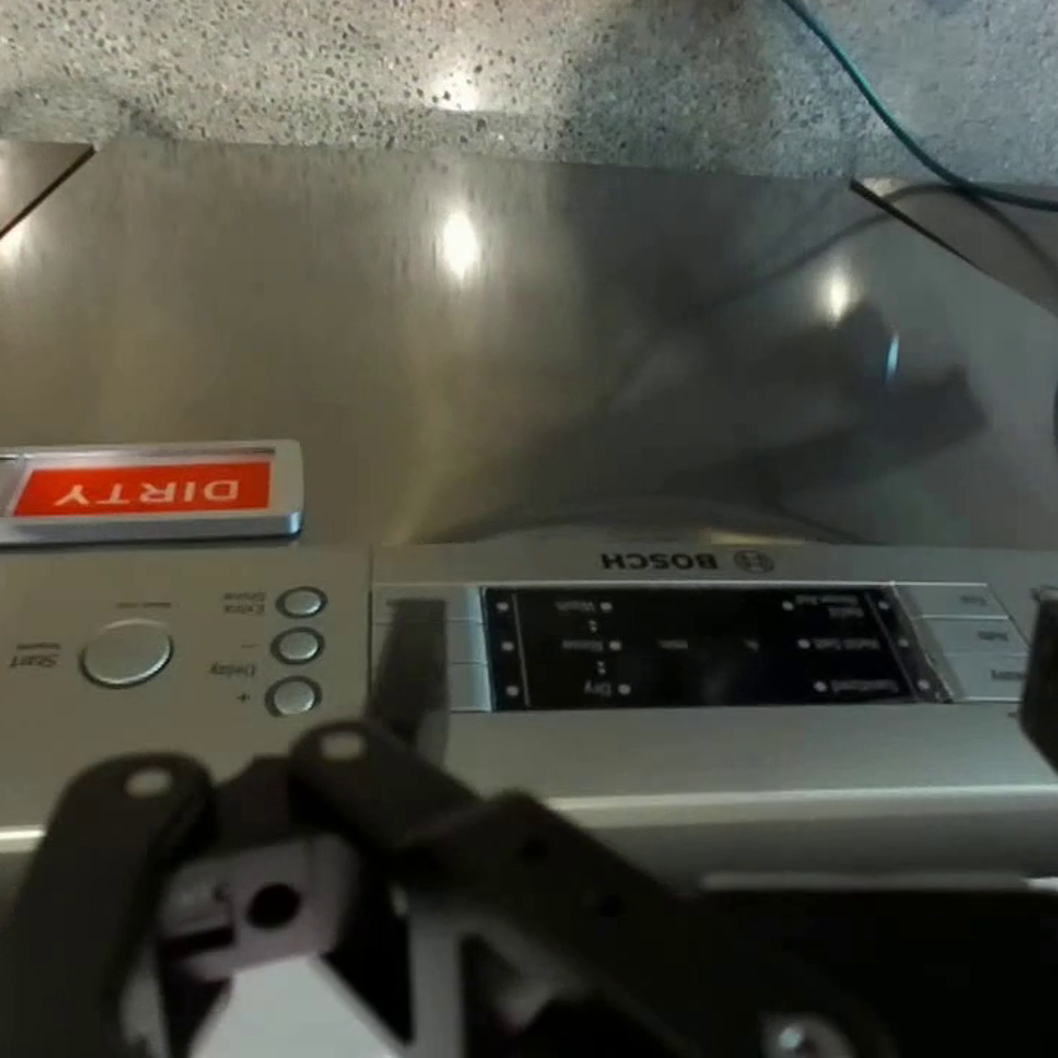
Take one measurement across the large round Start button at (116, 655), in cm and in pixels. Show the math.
Actual size ≈ 2.3 cm
Edges: (78, 655), (172, 655)
Size in pixels = 172 - 78 = 94 px
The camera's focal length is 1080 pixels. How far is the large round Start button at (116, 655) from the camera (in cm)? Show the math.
Distance from the camera = focal length × actual size / size in pixels = 1080 × 2.3 / 94 = 26.4 cm
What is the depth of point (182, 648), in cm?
26.9
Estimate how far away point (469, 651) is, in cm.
27.5
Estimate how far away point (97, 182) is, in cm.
71.1
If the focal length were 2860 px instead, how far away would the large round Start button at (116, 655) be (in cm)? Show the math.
Distance from the camera = focal length × actual size / size in pixels = 2860 × 2.3 / 94 = 70.0 cm
